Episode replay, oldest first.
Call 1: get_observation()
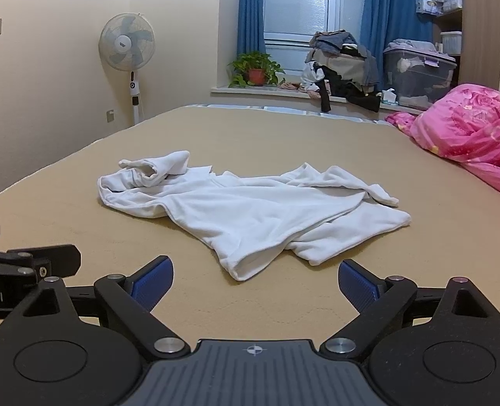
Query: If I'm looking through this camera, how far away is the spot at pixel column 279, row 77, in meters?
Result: 2.35
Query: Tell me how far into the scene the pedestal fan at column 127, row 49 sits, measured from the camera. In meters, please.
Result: 1.71
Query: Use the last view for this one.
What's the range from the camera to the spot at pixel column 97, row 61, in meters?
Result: 1.76
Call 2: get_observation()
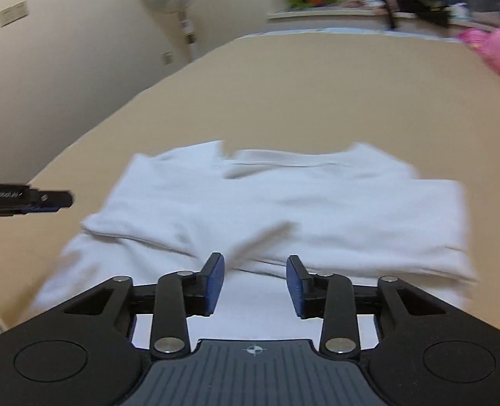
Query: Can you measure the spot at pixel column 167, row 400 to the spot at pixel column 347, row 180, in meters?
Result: 0.33
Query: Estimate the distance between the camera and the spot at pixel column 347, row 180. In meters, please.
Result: 0.34
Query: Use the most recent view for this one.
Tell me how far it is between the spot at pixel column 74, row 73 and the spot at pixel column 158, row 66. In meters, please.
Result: 0.72
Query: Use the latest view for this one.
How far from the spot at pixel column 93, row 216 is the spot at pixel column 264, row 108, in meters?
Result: 0.41
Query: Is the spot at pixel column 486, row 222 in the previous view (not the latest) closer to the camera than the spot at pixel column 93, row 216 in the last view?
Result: no
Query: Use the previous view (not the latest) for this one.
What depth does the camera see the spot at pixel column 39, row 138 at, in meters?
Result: 1.45
